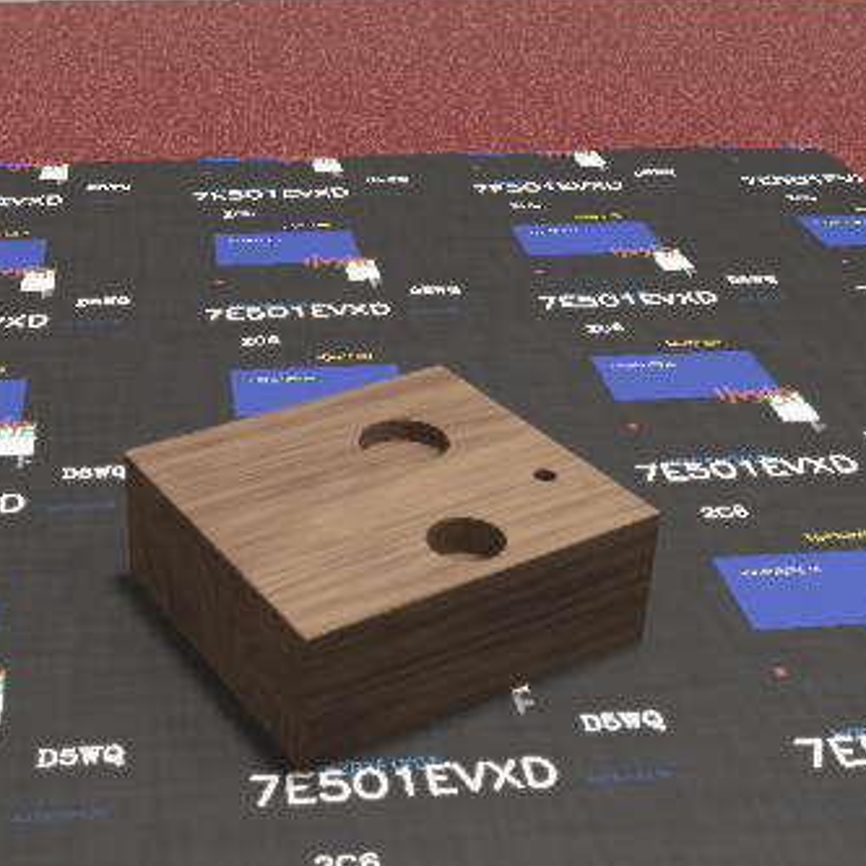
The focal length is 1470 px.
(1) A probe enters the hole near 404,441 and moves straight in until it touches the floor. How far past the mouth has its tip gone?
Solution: 0.9 cm
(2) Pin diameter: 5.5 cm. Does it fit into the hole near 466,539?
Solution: no
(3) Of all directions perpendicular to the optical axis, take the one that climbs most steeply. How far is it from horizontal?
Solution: 61°
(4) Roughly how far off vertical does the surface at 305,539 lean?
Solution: 90°
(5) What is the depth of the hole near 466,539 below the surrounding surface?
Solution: 1.5 cm
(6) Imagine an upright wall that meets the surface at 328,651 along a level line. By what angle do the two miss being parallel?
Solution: 0°
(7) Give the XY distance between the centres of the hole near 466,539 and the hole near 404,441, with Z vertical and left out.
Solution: 6.8 cm
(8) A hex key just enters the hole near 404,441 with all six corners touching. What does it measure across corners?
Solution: 3.4 cm
